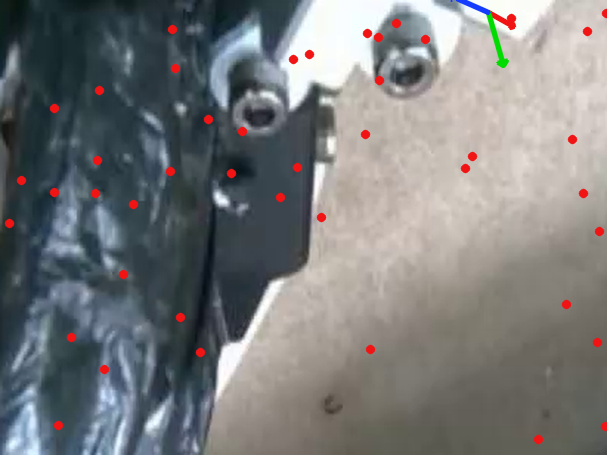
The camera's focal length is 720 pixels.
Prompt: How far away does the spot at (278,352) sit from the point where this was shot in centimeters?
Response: 49.5

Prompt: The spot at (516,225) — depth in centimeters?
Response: 49.6

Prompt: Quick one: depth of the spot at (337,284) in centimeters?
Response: 47.9

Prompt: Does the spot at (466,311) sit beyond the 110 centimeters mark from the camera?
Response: No.

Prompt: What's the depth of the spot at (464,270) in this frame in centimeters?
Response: 50.6

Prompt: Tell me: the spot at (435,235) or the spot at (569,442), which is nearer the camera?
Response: spot at (435,235)

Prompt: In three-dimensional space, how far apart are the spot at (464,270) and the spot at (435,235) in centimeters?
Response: 4.1

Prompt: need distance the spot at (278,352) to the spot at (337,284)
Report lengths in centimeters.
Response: 5.7

